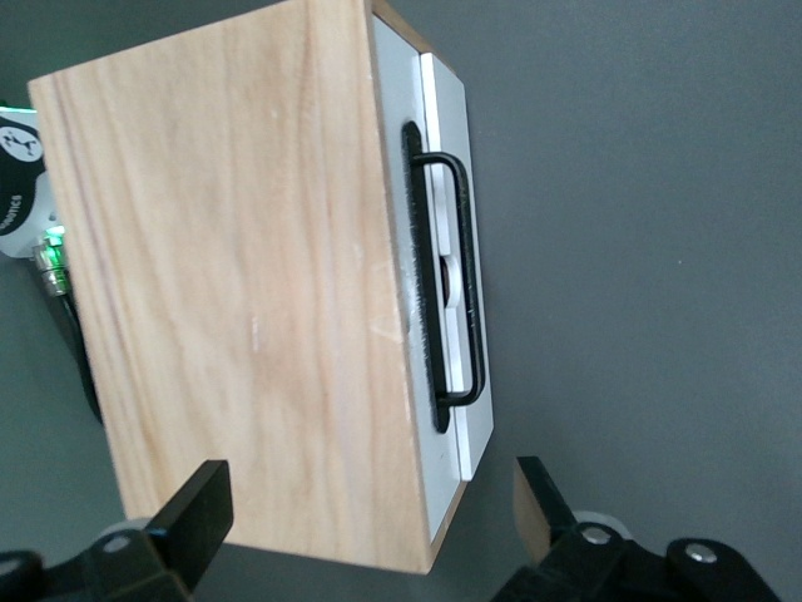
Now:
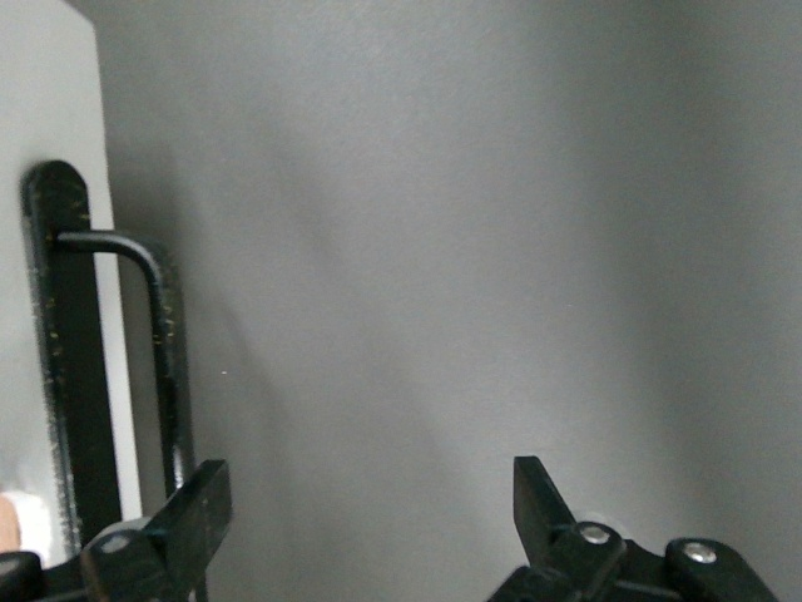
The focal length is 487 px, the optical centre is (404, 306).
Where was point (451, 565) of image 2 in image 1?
out of view
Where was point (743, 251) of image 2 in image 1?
out of view
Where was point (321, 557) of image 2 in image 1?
[750, 417]
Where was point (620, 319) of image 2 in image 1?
out of view
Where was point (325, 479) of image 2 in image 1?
[760, 352]
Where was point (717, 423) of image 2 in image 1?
out of view
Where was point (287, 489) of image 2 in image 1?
[725, 358]
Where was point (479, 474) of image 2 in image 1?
out of view
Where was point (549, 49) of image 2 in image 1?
out of view
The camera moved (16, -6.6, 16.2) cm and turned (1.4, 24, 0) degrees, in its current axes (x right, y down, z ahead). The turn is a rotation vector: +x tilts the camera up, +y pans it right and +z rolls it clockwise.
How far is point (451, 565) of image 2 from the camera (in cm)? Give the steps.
Same point in image 1: out of view, so can't triangulate
Estimated depth ~ 33.9 cm
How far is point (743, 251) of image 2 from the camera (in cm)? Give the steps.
Same point in image 1: out of view, so can't triangulate
Estimated depth ~ 31.4 cm
